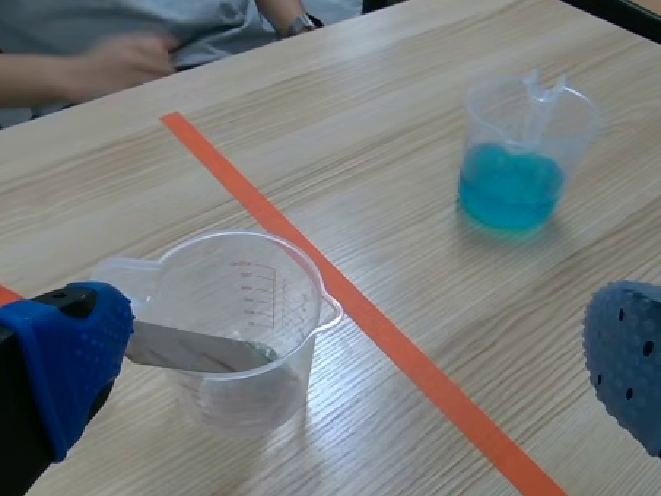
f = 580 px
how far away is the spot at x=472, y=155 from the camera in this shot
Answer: 16.6 inches
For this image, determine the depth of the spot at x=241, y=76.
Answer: 22.8 inches
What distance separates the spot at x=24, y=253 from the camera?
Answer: 16.0 inches
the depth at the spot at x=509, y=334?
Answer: 14.9 inches
